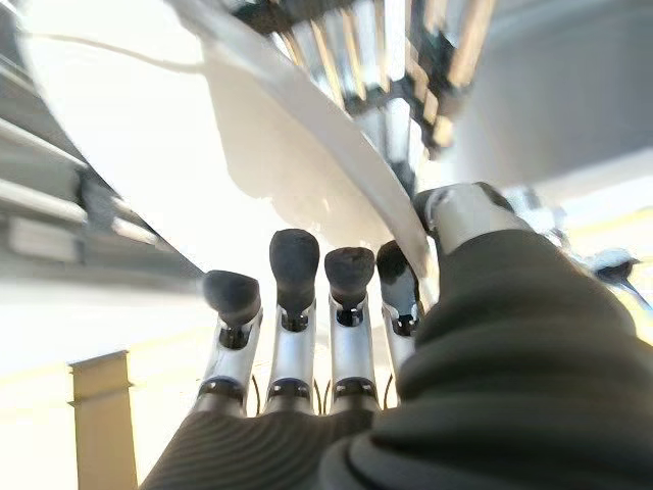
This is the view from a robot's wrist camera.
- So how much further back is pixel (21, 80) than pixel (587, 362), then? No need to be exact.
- 10 centimeters
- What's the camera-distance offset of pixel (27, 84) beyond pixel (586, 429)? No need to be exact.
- 11 centimeters
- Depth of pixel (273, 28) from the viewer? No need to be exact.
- 15 centimeters
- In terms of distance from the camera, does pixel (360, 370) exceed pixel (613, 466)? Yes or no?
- Yes
